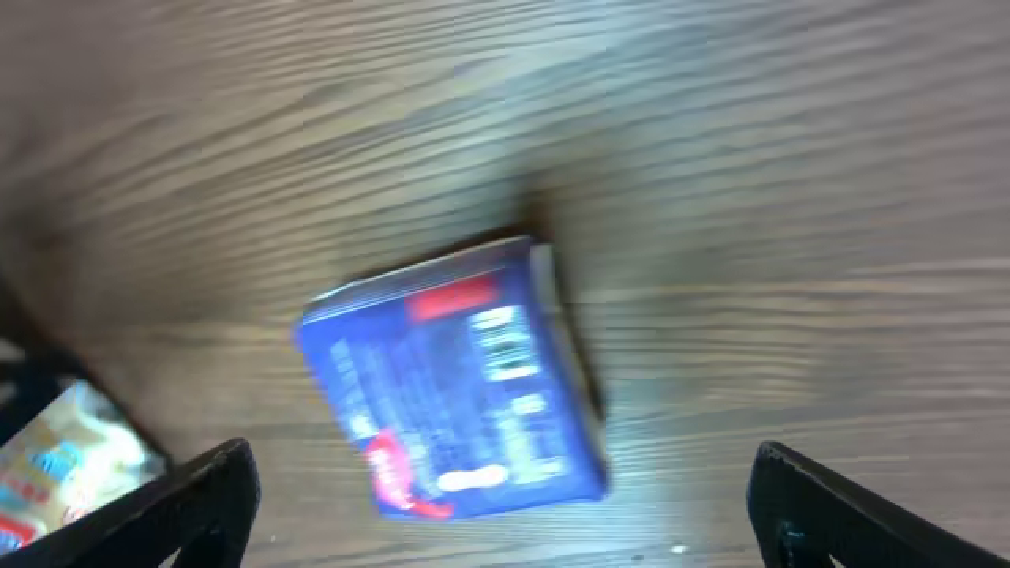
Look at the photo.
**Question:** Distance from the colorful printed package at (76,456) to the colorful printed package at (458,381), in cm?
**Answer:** 26.4 cm

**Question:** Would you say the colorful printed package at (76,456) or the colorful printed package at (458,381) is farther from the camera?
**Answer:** The colorful printed package at (76,456)

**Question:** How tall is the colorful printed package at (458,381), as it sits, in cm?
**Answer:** 5.1 cm

